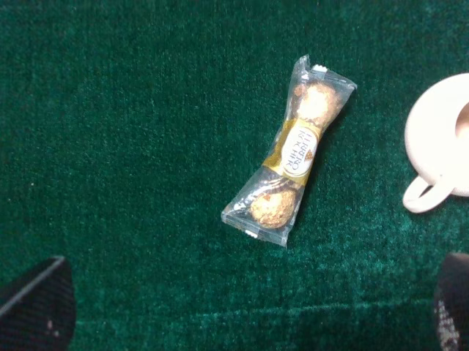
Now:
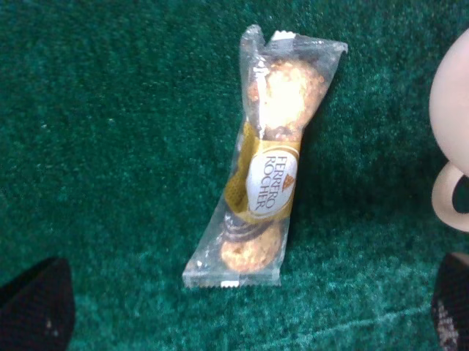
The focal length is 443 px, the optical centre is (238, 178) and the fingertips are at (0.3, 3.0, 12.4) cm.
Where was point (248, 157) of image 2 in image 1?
[287, 130]
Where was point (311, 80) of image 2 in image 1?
[332, 96]
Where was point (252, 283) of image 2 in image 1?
[266, 240]
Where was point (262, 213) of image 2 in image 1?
[289, 171]
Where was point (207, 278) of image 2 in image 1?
[236, 222]
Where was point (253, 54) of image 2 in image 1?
[302, 69]
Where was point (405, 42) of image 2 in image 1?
[392, 98]
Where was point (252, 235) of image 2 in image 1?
[279, 189]
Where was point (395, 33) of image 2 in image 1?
[386, 91]
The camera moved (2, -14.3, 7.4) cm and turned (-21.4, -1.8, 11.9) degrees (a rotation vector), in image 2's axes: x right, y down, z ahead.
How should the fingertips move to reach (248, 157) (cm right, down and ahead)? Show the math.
In image 1: (287, 130)
Lens distortion: small
With the camera's turn undone = (287, 130) rotated by (21.4, 1.8, -11.9) degrees = (277, -65)
Disparity in y = -65 - 157 = -222 px
Pixels from centre = -65 - 178 = -243 px
Depth = (focal length * move down - pixels from centre * move ahead) / disparity = (443 * (-14.3) - (-243) * 7.4) / (-222) = (-6334.9 - (-1798.2)) / (-222) = -4536.7 / (-222) = 20.4 cm
Right of the camera = (x - centre x) * depth / focal length = (248 - 238) * 20.4 / 443 = 0.5 cm
Down from the camera = (y - centre y) * depth / focal length = (157 - 178) * 20.4 / 443 = -1.0 cm
Offset = (right, down, depth) - fingertips = (0.5, -1.0, 20.4) - (0.3, 3.0, 12.4) = (0.2, -4.0, 8.0) cm
Would the fingertips close on that exact spot? no
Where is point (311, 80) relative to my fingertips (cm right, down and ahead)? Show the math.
In image 1: (332, 96)
Lens distortion: small
With the camera's turn undone = (332, 96) rotated by (21.4, 1.8, -11.9) degrees = (322, -122)
Disparity in y = -122 - 80 = -202 px
Pixels from centre = -122 - 178 = -300 px
Depth = (focal length * move down - pixels from centre * move ahead) / disparity = (443 * (-14.3) - (-300) * 7.4) / (-202) = (-6334.9 - (-2220)) / (-202) = -4114.9 / (-202) = 20.4 cm
Right of the camera = (x - centre x) * depth / focal length = (311 - 238) * 20.4 / 443 = 3.4 cm
Down from the camera = (y - centre y) * depth / focal length = (80 - 178) * 20.4 / 443 = -4.5 cm
Offset = (right, down, depth) - fingertips = (3.4, -4.5, 20.4) - (0.3, 3.0, 12.4) = (3.1, -7.5, 8.0) cm
Would the fingertips close on that exact spot? no
